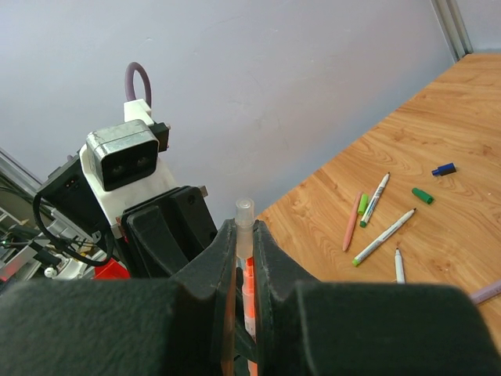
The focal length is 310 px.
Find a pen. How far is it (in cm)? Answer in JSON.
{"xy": [404, 218], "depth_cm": 47.8}
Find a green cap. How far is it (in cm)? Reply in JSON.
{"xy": [419, 193], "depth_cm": 49.4}
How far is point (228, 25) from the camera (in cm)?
66.5
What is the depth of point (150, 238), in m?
0.20
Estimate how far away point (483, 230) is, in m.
0.39
